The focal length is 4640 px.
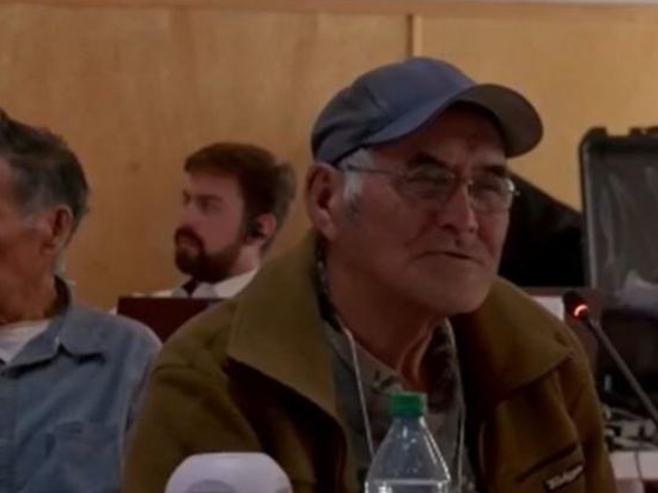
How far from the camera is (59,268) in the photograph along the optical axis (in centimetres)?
676

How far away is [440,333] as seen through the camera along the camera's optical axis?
4.95m

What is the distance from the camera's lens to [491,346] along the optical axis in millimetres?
4902

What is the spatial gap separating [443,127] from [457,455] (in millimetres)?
355

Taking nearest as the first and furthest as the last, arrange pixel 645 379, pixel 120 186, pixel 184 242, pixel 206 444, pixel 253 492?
pixel 253 492, pixel 206 444, pixel 645 379, pixel 184 242, pixel 120 186

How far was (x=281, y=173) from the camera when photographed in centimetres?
1099

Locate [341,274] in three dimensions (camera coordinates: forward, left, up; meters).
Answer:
(4.85, -0.01, -0.03)

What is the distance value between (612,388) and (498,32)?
509 centimetres

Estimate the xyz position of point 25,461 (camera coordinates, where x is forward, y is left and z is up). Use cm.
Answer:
(621, 41, -29)

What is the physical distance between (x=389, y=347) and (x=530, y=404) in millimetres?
227

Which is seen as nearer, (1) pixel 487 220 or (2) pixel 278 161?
(1) pixel 487 220

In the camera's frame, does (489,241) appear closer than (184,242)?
Yes

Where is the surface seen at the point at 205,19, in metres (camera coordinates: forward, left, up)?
(13.25, 0.35, 0.65)

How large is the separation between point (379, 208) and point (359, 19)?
8.64 m

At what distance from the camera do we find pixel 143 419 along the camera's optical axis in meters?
4.61

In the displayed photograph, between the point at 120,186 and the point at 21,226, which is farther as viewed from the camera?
the point at 120,186

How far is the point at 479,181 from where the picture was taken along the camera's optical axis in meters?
4.83

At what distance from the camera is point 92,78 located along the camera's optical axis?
1314 centimetres

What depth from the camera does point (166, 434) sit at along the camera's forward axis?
14.9ft

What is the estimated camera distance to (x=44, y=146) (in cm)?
670

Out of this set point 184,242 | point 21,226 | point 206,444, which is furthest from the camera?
point 184,242

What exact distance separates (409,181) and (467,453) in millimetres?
301

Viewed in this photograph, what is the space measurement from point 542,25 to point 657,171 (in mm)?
2906
